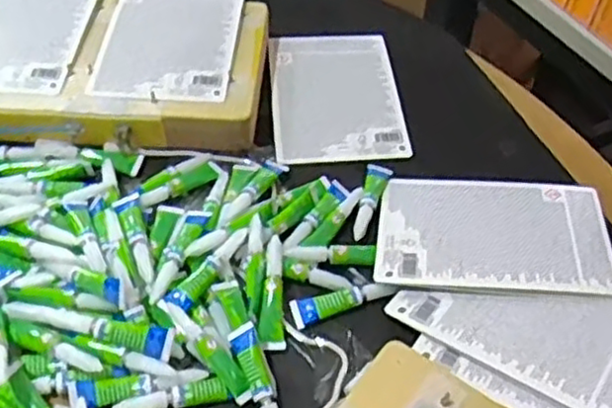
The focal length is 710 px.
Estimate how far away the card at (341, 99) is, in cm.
65.1
